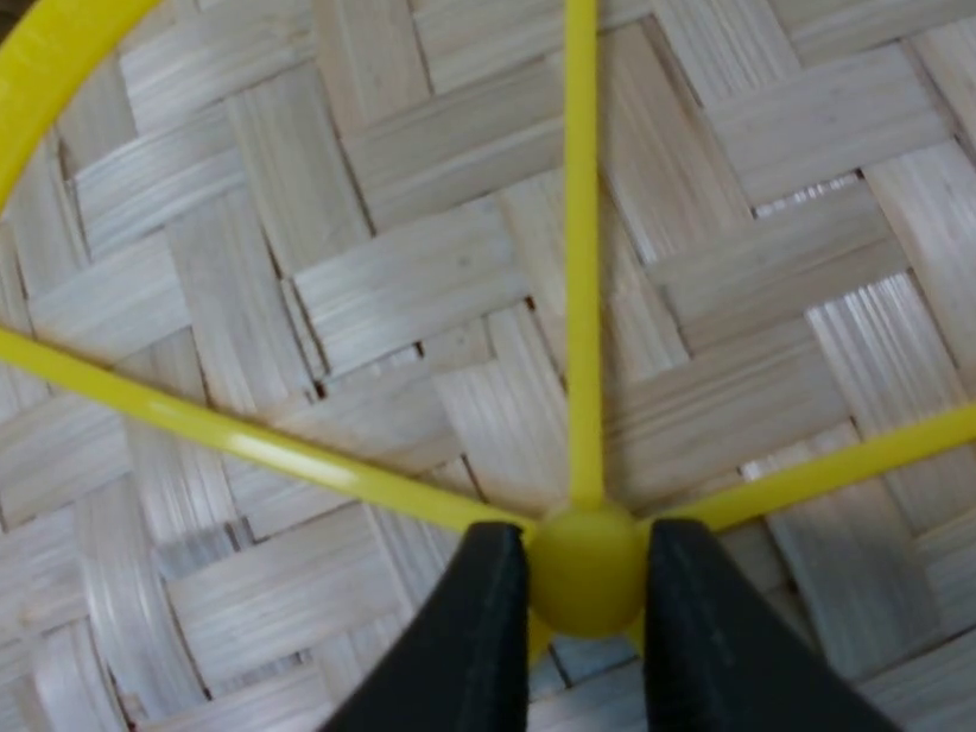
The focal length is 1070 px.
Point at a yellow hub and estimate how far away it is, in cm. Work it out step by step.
Location: (590, 540)
Edge pixels: (586, 509), (586, 637)
Apparent size = 637 − 509 = 128 px
Actual size ≈ 1.3 cm
Distance from the camera = focal length × actual size ÷ apparent size = 1070 × 1.3 ÷ 128 = 10.9 cm
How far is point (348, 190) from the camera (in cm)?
13.1
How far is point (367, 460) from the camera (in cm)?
13.0
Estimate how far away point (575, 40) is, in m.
0.131
